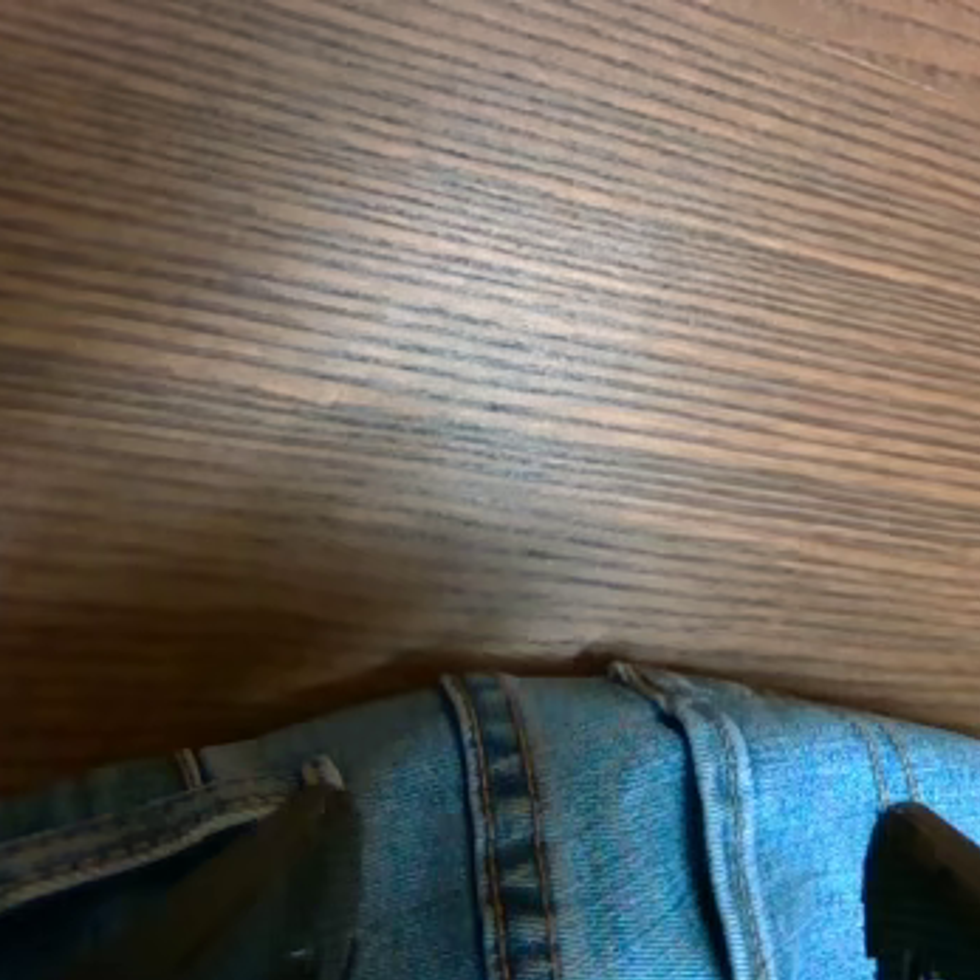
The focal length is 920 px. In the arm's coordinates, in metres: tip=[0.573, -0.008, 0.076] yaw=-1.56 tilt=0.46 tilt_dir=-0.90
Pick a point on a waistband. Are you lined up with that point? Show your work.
Waistband: pixel (560, 741)
Where the gripper would land: (479, 649)
Gap right in the picture ≈ 0.009 m
Gap up in the picture ≈ -0.009 m
Picture right, in the arm's axes = (cos(yaw), sin(yaw)) = (cos(-1.56), sin(-1.56)) = (0.011, -1.000)
Picture up, in the arm's axes = (-sin(yaw), cos(yaw)) = (1.000, 0.011)
Move = gap right × picture right + gap up × picture up = 0.009 × (0.011, -1.000) + (-0.009) × (1.000, 0.011) = (-0.009, -0.009) m
Target = tip + move = (0.573, -0.008) + (-0.009, -0.009) = (0.564, -0.017) m
Length of the move = √((-0.009)² + (-0.009)²) = 0.013 m
Lined up (within 0.02 m)? 0.013 < 0.02, so yes
